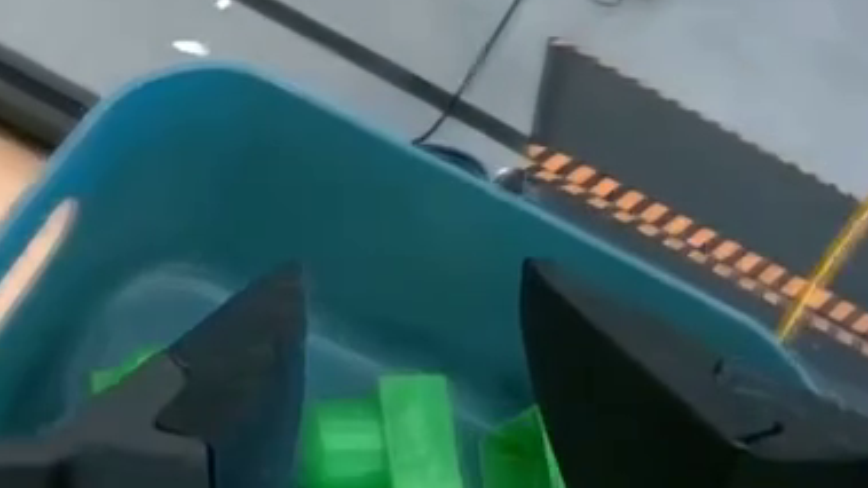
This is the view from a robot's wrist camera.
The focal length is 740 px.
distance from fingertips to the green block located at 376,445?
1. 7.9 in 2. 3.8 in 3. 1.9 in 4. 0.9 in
2
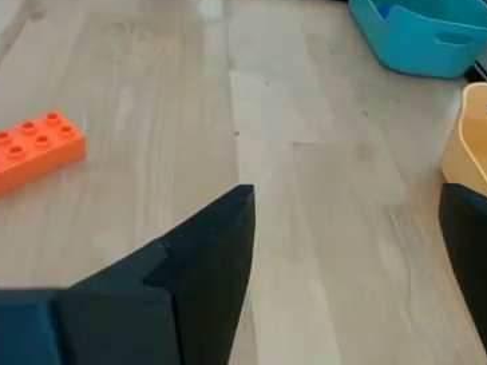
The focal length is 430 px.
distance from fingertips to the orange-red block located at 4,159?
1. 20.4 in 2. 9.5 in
2
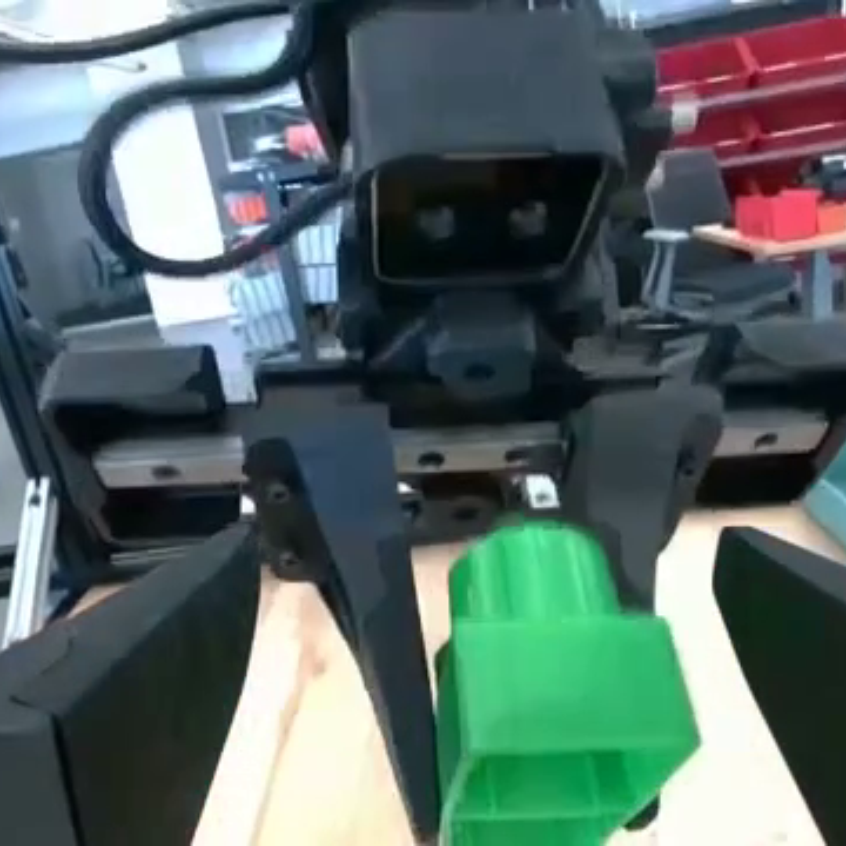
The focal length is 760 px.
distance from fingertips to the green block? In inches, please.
0.9 in.
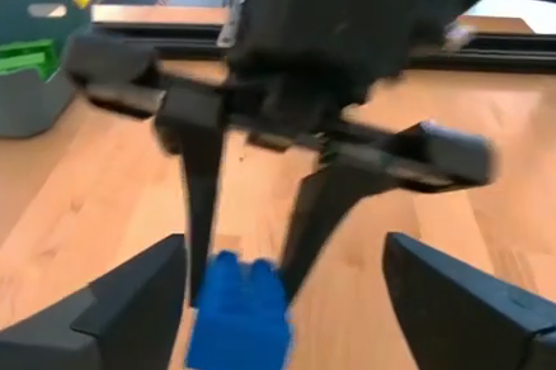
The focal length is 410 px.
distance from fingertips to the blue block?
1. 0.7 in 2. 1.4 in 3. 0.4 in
2
